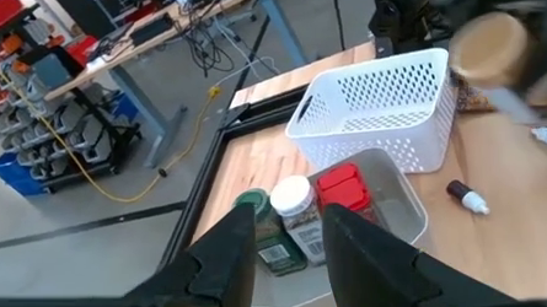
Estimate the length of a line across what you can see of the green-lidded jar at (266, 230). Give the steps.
True span ≈ 11.0 cm
Endpoints: (243, 192), (291, 271)
Span in the image = √((291 - 243)² + (271 - 192)²) = 92 px
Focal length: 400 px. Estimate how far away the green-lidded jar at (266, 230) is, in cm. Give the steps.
Depth = focal length × true span / span in the image = 400 × 11.0 / 92 = 47.8 cm
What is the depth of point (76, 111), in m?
2.901
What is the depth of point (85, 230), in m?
2.683
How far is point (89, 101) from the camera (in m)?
2.938
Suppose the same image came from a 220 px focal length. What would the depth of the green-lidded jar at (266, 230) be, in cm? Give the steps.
Depth = focal length × true span / span in the image = 220 × 11.0 / 92 = 26.3 cm
